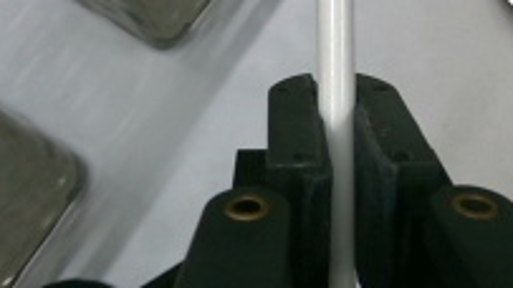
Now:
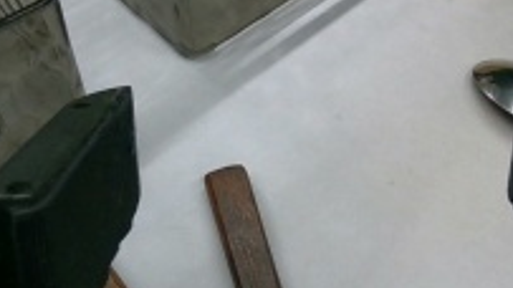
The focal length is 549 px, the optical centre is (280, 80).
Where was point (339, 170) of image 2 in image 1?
hidden
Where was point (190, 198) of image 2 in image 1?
hidden
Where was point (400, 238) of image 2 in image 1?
hidden
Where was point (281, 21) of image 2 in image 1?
out of view
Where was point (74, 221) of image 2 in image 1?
on the gripper
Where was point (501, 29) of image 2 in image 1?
out of view
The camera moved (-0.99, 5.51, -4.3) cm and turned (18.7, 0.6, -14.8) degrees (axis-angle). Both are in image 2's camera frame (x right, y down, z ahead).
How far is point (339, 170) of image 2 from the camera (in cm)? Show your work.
Match in image 1: hidden, so can't triangulate
Depth ≈ 21.9 cm
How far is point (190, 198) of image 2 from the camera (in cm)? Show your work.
Match in image 1: hidden, so can't triangulate
Depth ≈ 20.7 cm
